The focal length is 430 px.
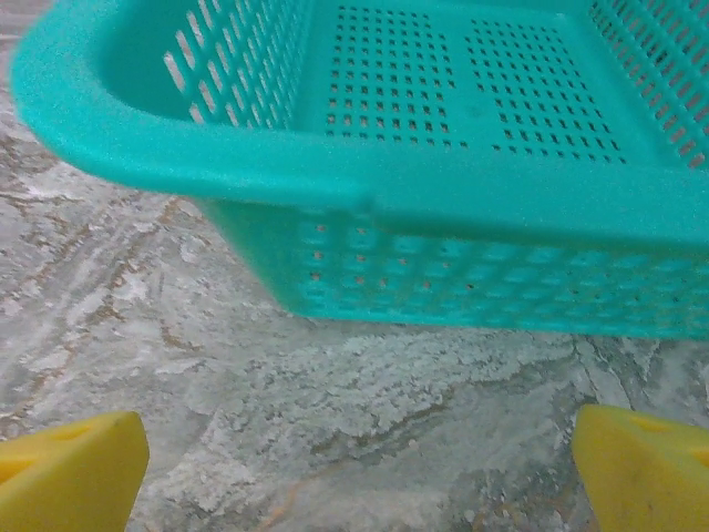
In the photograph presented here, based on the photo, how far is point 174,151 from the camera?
61mm

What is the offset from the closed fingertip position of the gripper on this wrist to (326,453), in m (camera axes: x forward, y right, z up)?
(0.044, -0.011, -0.024)

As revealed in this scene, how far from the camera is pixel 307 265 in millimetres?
114

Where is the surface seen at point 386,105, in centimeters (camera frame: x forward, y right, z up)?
(24.9, 1.7, 9.2)

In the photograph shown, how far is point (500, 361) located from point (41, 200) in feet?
0.674

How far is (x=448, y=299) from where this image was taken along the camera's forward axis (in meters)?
0.134

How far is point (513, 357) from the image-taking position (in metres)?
0.164

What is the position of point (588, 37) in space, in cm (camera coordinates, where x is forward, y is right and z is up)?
(31.2, 17.0, 16.7)

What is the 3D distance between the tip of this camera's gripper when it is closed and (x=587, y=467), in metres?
0.048

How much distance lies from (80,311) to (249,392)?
0.237 ft

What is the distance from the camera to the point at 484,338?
6.59 inches

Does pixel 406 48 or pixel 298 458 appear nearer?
pixel 298 458

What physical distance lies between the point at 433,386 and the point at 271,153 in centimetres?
11.6

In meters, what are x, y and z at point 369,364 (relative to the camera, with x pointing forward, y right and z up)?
(0.157, 0.005, -0.035)

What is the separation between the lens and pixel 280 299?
0.479 ft

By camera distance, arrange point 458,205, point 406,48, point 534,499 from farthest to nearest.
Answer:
point 406,48 → point 534,499 → point 458,205

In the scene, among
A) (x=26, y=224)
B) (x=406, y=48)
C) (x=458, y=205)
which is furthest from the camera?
(x=406, y=48)

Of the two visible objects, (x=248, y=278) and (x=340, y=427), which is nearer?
(x=340, y=427)

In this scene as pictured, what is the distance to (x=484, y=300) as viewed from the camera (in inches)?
5.26

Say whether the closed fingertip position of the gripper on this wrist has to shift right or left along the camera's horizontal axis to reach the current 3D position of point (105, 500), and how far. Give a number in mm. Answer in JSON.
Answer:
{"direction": "left", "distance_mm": 48}

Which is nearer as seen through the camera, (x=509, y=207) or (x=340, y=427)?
(x=509, y=207)

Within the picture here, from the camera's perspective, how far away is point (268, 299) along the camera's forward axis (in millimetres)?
169

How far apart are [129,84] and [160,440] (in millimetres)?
106

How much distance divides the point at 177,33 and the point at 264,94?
69mm

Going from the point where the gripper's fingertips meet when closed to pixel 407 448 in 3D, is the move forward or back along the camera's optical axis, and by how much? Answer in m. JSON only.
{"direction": "forward", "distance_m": 0.047}

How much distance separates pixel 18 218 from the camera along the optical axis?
182mm

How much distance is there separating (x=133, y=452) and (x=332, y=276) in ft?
0.204
